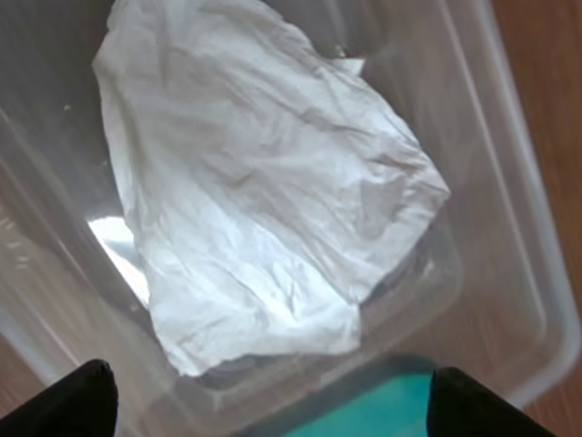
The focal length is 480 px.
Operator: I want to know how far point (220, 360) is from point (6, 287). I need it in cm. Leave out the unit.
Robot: 12.0
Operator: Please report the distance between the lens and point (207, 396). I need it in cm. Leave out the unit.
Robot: 29.2
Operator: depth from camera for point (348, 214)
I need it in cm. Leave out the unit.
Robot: 21.5
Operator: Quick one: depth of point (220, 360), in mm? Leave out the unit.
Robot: 273
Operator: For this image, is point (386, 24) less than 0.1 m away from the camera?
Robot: nope
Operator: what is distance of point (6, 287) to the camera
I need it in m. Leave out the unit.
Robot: 0.246
